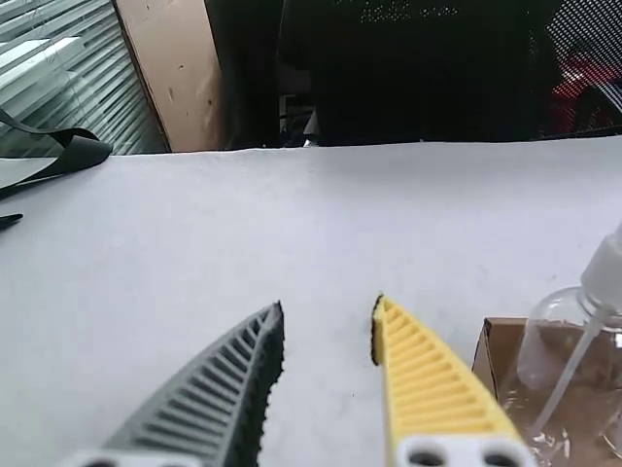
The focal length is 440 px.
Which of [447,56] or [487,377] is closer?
[487,377]

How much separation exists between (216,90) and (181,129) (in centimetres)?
26.8

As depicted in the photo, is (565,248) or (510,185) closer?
(565,248)

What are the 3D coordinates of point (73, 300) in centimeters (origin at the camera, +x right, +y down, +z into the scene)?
(-17.4, 4.9, 32.1)

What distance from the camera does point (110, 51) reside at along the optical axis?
807 mm

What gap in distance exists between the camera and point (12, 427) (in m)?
0.248

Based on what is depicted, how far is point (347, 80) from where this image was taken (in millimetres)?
537

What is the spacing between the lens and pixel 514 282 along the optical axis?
0.294 m

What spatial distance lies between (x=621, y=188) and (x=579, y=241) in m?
0.080

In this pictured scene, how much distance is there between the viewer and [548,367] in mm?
170

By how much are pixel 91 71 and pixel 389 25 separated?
55.3 centimetres

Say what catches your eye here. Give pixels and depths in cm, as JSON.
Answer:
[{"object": "capped bottle", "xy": [582, 331], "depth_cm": 15.6}]

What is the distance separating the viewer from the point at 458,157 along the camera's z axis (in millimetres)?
417

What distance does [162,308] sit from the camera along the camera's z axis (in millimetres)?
306

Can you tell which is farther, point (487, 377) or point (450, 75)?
point (450, 75)

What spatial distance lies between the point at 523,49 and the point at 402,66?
0.126 m

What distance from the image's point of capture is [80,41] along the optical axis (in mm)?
738

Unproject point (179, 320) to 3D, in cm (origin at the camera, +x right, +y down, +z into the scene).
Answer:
(-8.9, 5.9, 29.6)
